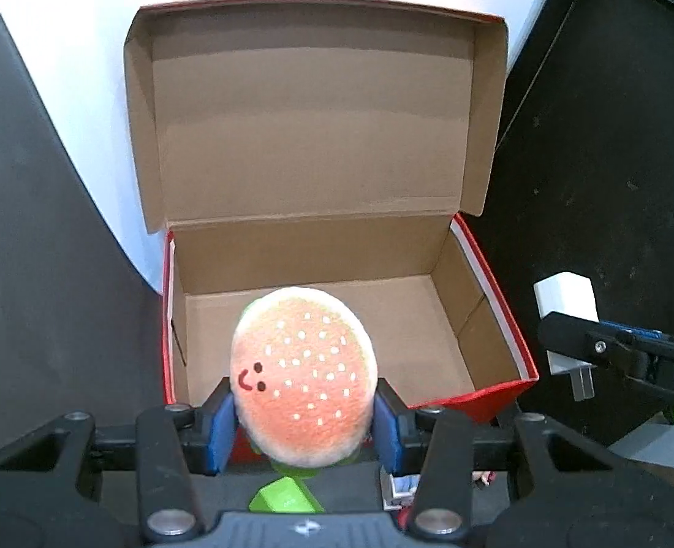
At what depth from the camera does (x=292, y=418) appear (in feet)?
0.39

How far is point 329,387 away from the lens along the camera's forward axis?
0.12 m

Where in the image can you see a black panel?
(647, 164)

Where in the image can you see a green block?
(286, 495)

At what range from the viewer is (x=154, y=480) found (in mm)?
67

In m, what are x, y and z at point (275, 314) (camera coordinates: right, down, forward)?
(-0.017, 0.011, 0.125)

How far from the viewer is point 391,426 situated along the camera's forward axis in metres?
0.11

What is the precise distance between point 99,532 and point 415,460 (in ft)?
0.24

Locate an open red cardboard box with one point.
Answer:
(500, 317)

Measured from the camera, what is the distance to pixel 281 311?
0.411ft

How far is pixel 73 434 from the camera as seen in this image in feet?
0.26

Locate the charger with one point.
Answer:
[568, 311]

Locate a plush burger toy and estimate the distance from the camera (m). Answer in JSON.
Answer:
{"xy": [304, 376], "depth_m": 0.121}

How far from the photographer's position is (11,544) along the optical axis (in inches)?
1.66

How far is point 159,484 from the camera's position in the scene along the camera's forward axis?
0.07 metres

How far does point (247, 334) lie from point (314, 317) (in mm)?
19

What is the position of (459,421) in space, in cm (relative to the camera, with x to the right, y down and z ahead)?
(2.8, 3.3, 9.7)
